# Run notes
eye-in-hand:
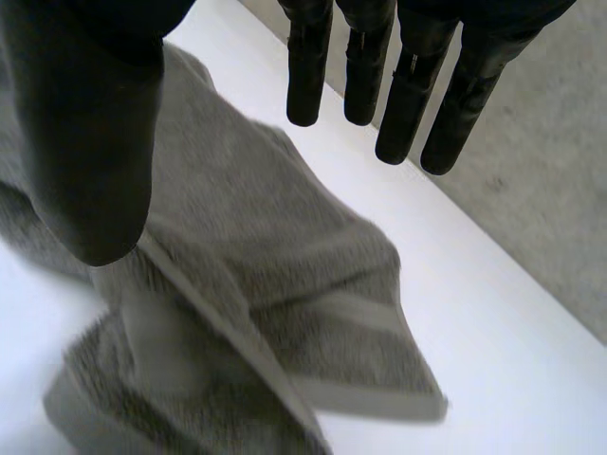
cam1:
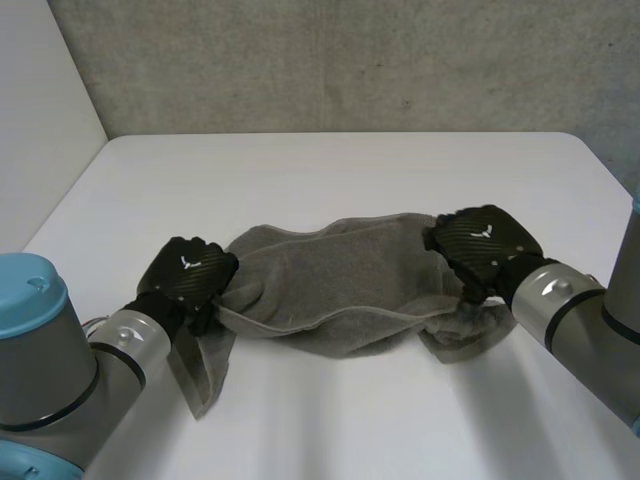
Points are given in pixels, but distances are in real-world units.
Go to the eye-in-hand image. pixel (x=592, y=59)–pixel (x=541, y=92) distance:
0.07 metres
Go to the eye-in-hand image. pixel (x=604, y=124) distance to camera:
0.53 metres
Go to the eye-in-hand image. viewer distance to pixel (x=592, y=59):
0.53 metres
